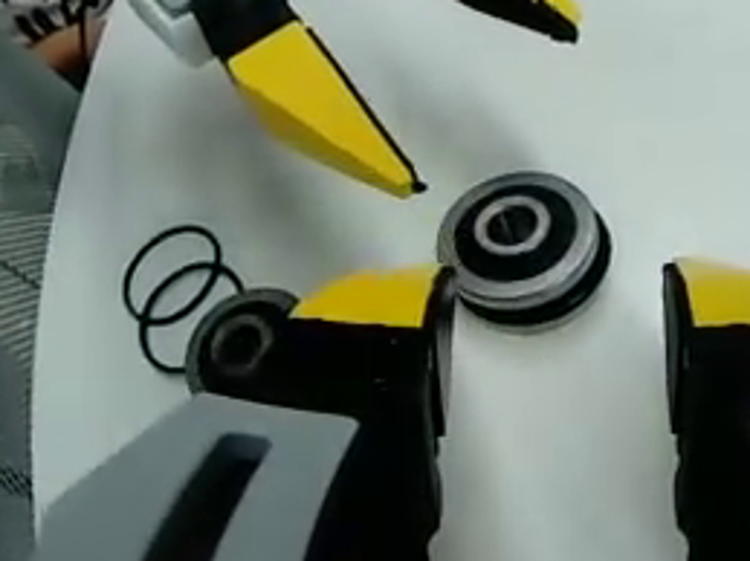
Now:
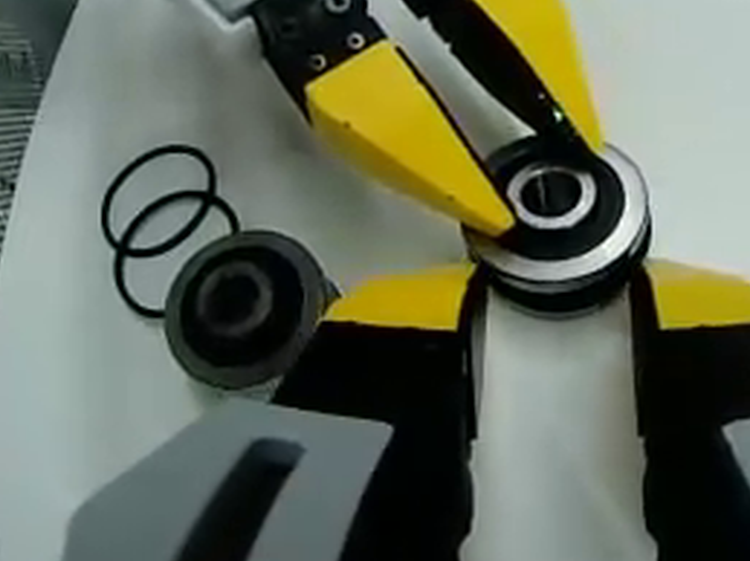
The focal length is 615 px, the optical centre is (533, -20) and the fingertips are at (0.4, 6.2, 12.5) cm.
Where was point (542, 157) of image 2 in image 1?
[506, 194]
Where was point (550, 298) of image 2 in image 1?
[510, 314]
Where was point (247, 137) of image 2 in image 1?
[237, 203]
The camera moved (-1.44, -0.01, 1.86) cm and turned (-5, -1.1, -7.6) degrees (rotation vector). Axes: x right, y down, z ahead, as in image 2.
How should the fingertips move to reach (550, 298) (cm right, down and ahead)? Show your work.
Same point in image 1: (510, 314)
Lens distortion: too large to triangulate
Depth by eye ≈ 11.4 cm
Right of the camera ≈ 0.3 cm
Down from the camera ≈ 6.5 cm
Offset = (right, down, depth) − fingertips = (0.3, 6.5, 11.4) − (0.4, 6.2, 12.5) = (-0.1, 0.3, -1.1) cm
Between the fingers? yes
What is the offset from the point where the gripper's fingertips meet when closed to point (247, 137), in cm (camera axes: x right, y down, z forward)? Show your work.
Same point in image 1: (237, 203)
Lens distortion: too large to triangulate
Depth by eye ≈ 17.2 cm
Right of the camera ≈ -8.9 cm
Down from the camera ≈ 4.9 cm
Offset = (right, down, depth) − fingertips = (-8.9, 4.9, 17.2) − (0.4, 6.2, 12.5) = (-9.3, -1.3, 4.7) cm
Between the fingers? no
